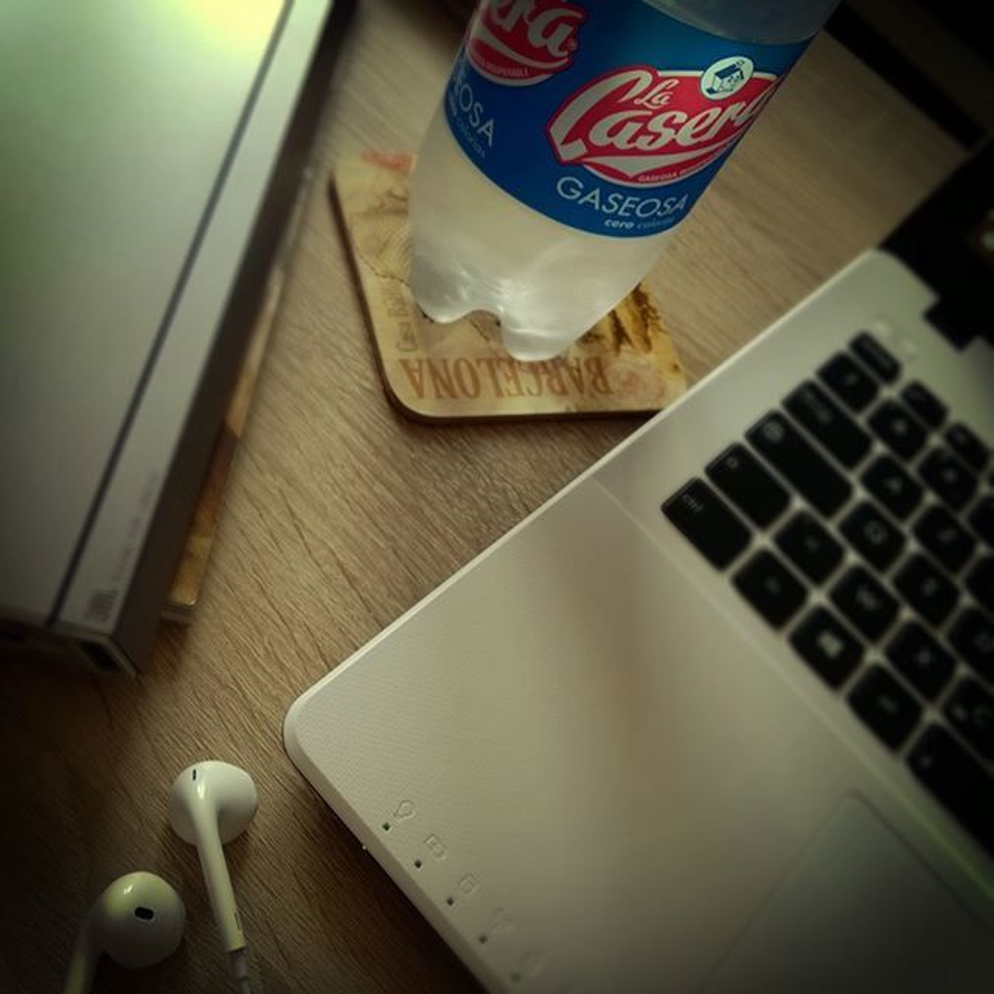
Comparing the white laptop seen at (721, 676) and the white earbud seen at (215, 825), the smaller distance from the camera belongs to the white earbud.
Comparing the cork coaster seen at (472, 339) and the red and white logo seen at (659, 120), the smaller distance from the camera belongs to the red and white logo.
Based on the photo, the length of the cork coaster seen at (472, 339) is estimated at 90 mm.
